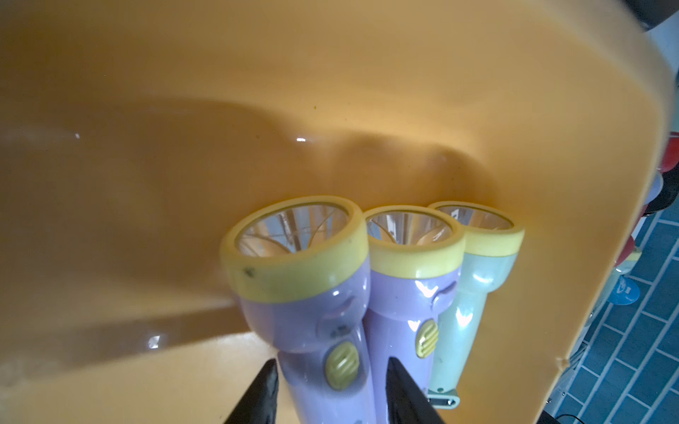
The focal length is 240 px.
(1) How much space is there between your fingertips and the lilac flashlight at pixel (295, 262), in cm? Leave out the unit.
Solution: 5.6
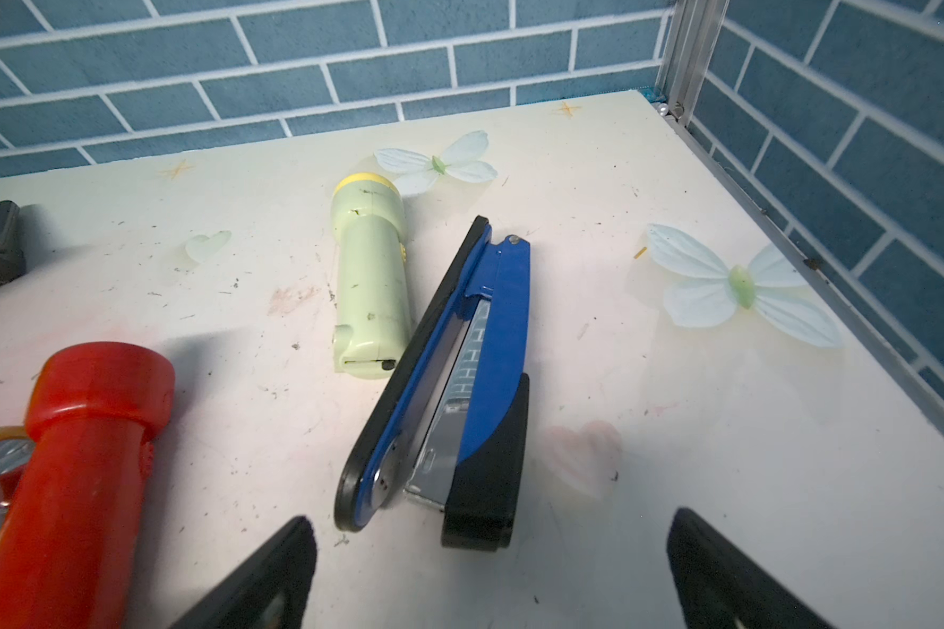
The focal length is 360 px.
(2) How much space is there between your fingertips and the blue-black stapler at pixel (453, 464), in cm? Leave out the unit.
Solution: 3.6
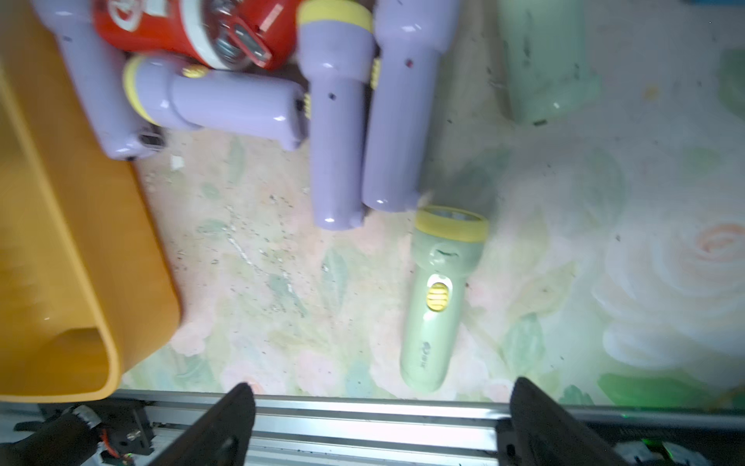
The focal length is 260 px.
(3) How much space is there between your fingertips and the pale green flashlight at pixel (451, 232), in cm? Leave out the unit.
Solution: 9.0
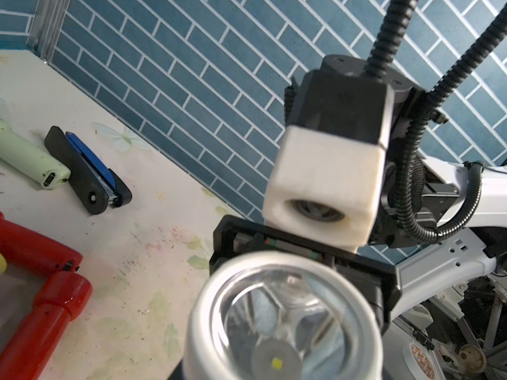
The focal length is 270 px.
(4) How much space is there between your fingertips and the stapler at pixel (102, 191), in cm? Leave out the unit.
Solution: 39.7
